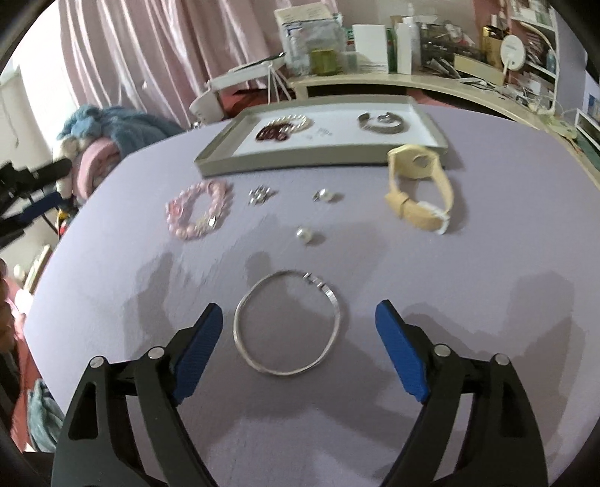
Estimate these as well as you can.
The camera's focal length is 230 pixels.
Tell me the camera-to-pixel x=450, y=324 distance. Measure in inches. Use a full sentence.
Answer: The depth of pixel x=450, y=324 is 4.5 inches.
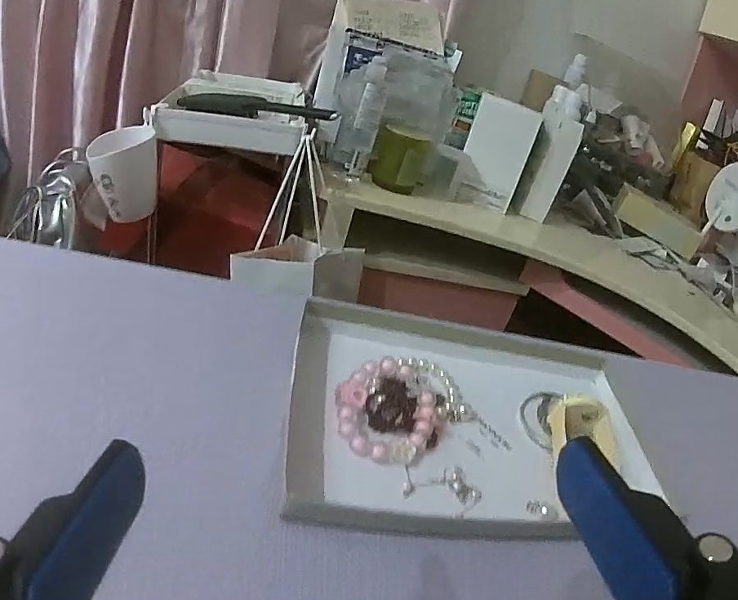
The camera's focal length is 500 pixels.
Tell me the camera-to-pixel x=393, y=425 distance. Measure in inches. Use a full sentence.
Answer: The depth of pixel x=393, y=425 is 13.2 inches.
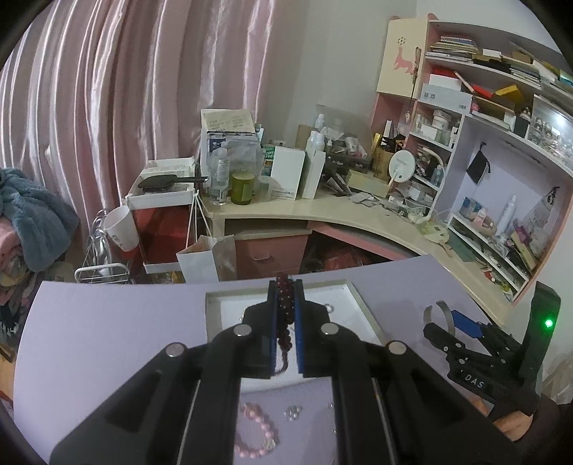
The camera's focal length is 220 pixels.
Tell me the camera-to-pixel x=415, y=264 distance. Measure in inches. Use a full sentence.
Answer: The depth of pixel x=415, y=264 is 23.2 inches.
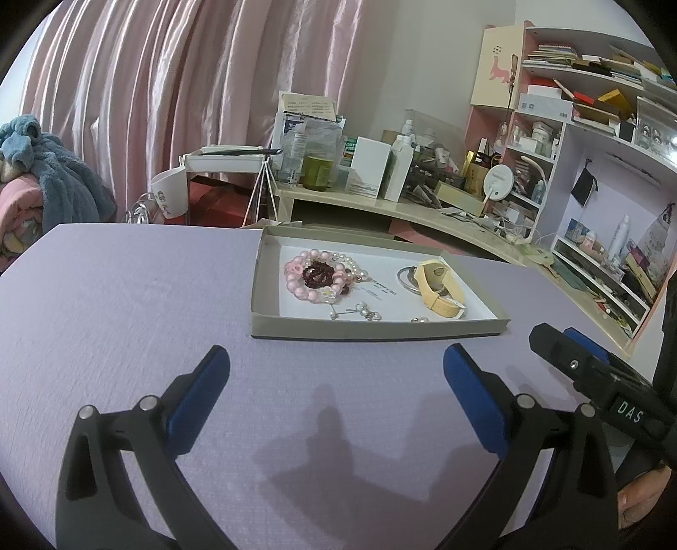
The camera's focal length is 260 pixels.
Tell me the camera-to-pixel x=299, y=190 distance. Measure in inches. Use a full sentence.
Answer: The depth of pixel x=299, y=190 is 26.7 inches.
